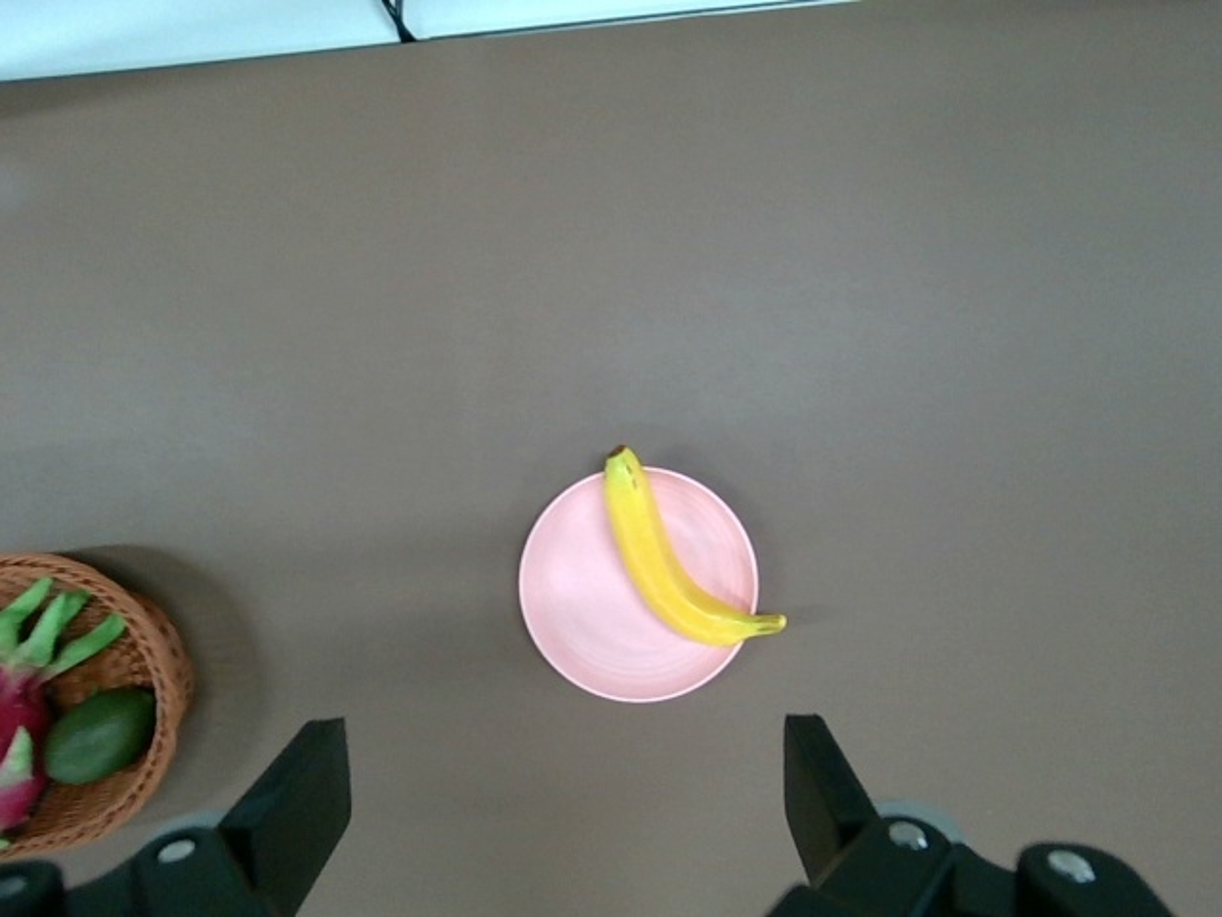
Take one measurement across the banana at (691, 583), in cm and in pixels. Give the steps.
Physical span ≈ 16.3 cm
Edge pixels: (604, 489), (741, 638)
Span in the image = √((741 - 604)² + (638 - 489)²) = 202 px
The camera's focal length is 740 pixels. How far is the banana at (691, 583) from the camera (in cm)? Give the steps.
Distance from the camera = focal length · physical span / span in the image = 740 · 16.3 / 202 = 59.7 cm
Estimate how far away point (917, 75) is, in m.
0.605
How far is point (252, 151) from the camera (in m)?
0.629
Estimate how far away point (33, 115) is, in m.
0.634
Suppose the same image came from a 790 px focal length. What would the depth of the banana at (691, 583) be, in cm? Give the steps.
Distance from the camera = focal length · physical span / span in the image = 790 · 16.3 / 202 = 63.7 cm
